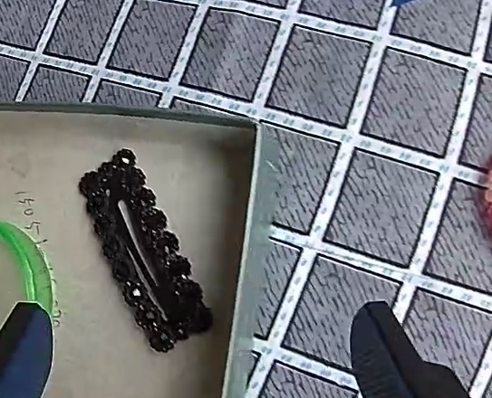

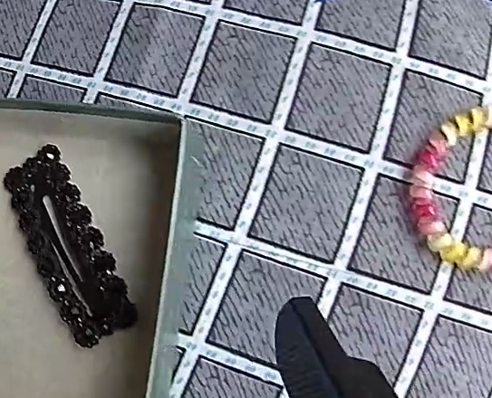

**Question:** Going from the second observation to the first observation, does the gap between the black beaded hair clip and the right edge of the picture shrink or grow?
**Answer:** shrink

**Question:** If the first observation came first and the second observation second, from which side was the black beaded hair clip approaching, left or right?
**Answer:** right

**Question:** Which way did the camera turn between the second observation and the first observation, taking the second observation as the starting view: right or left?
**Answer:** left

